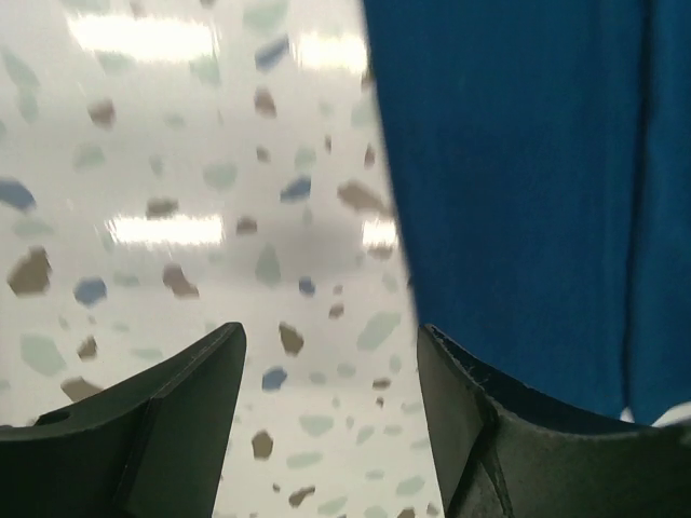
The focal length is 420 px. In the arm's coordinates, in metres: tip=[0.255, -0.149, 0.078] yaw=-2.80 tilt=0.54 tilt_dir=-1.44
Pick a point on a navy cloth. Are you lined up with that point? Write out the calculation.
Navy cloth: pixel (538, 146)
Where the gripper would land: (318, 270)
Gap right in the picture ≈ 0.105 m
Gap up in the picture ≈ 0.061 m
Picture right, in the arm's axes = (cos(yaw), sin(yaw)) = (cos(-2.80), sin(-2.80)) = (-0.942, -0.335)
Picture up, in the arm's axes = (-sin(yaw), cos(yaw)) = (0.335, -0.942)
Move = gap right × picture right + gap up × picture up = 0.105 × (-0.942, -0.335) + 0.061 × (0.335, -0.942) = (-0.078, -0.093) m
Goal = tip + move = (0.255, -0.149) + (-0.078, -0.093) = (0.177, -0.242) m
Length of the move = √((-0.078)² + (-0.093)²) = 0.121 m
Lined up (within 0.02 m)? 0.121 ≥ 0.02, so no
